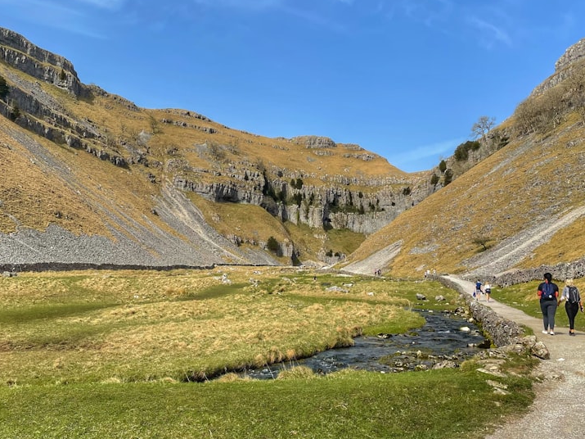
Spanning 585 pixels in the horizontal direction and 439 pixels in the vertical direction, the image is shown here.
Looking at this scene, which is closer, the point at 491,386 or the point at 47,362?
the point at 491,386

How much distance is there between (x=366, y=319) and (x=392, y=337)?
18.1 feet

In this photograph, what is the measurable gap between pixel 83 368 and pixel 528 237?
230ft

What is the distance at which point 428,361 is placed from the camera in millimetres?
22404

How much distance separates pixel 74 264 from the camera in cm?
7123

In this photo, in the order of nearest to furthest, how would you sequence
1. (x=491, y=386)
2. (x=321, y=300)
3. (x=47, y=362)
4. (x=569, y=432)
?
(x=569, y=432) < (x=491, y=386) < (x=47, y=362) < (x=321, y=300)

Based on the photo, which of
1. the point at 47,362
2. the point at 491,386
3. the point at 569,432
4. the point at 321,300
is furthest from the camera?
the point at 321,300

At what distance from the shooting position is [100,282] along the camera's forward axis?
53702 mm

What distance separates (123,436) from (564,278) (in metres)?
43.9

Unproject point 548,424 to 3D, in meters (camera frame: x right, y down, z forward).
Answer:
(7.23, 5.80, 10.94)

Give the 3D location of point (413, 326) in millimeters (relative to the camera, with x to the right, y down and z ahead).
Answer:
(10763, 9544, 34946)

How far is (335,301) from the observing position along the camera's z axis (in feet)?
160

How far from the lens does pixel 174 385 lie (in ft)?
51.1

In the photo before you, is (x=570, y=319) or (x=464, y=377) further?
(x=570, y=319)

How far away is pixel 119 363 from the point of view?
71.1 feet

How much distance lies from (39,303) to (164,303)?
1221 cm

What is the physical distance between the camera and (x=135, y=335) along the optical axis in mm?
28364

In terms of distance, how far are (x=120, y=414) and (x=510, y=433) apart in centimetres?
1127

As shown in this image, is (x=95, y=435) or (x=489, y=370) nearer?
(x=95, y=435)

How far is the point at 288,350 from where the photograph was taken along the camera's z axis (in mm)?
25539

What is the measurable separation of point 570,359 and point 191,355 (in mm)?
19392

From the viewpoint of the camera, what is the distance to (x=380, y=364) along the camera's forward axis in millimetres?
23053

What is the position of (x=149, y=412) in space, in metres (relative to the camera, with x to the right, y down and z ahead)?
(-4.42, 5.98, 12.24)
